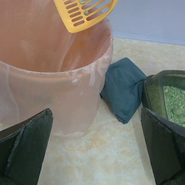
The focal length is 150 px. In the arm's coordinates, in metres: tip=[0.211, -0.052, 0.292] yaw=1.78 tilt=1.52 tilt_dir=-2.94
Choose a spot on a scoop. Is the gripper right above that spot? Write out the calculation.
Scoop: pixel (84, 13)
Going straight down, the gripper lands at: (75, 168)
Gap right in the image ~ -0.023 m (as if seen from straight overhead; perspective puts the point's pixel right of the landing spot)
Gap up in the image ~ 0.198 m
Image right, in the arm's axes = (cos(yaw), sin(yaw)) = (cos(1.78), sin(1.78)) = (-0.208, 0.978)
Image up, in the arm's axes = (-sin(yaw), cos(yaw)) = (-0.978, -0.208)
Move = gap right * image right + gap up * image up = -0.023 * (-0.208, 0.978) + 0.198 * (-0.978, -0.208) = (-0.189, -0.064) m
Goal = tip + move = (0.211, -0.052) + (-0.189, -0.064) = (0.022, -0.116) m
Length of the move = sqrt((-0.189)**2 + (-0.064)**2) = 0.200 m
Lined up (within 0.02 m)? 0.200 >= 0.02, so no
